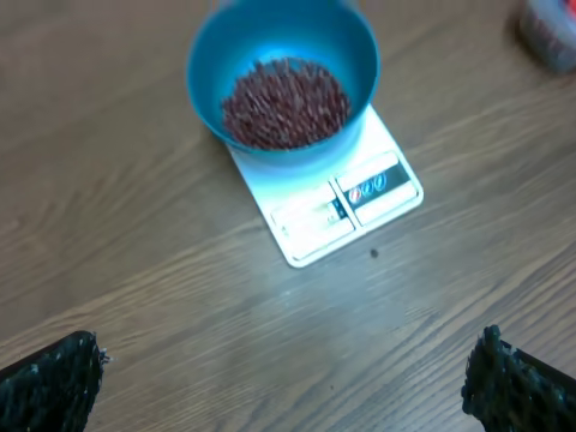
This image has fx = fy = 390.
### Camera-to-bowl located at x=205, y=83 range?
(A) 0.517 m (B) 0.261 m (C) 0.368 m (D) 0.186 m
C

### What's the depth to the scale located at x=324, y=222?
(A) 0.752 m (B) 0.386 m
B

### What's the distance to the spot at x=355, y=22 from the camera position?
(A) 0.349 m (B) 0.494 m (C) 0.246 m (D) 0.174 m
A

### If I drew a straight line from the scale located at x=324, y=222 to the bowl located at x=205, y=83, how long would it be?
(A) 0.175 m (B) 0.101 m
A

